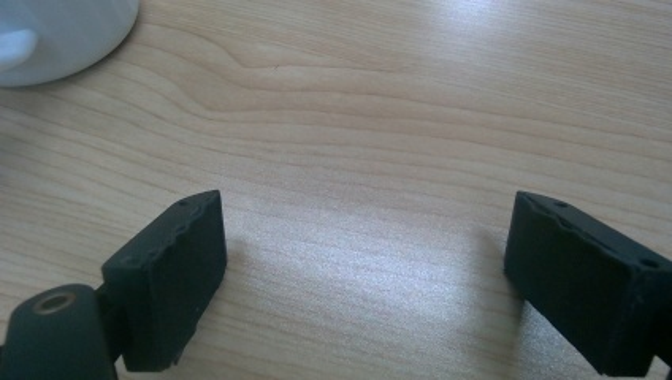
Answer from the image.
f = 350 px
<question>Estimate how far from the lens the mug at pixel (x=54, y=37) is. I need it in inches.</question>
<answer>4.8 in.</answer>
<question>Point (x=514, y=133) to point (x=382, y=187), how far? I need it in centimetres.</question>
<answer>5.5 cm.</answer>
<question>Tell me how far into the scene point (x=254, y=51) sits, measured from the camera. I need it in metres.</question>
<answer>0.146 m.</answer>
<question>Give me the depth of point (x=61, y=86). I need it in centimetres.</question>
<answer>13.6 cm.</answer>
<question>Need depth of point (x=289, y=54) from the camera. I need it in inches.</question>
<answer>5.7 in.</answer>
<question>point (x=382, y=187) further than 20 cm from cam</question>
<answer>Nope.</answer>
